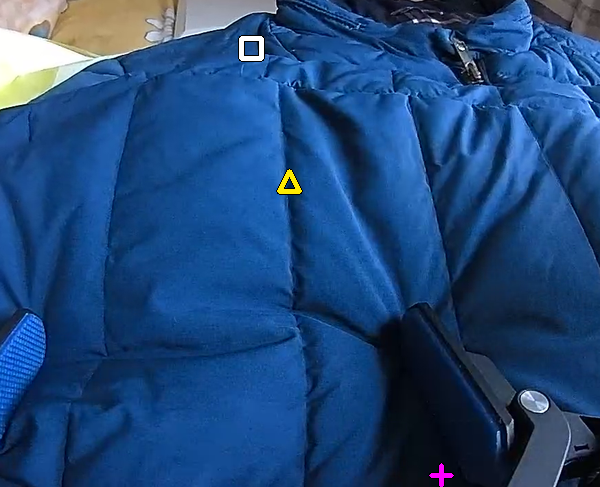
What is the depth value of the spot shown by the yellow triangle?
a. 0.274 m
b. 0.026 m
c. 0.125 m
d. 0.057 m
c. 0.125 m
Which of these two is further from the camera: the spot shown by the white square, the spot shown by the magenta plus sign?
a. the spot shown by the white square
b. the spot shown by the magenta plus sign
a. the spot shown by the white square
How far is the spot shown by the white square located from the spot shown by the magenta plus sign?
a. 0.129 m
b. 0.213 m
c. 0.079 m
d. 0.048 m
b. 0.213 m
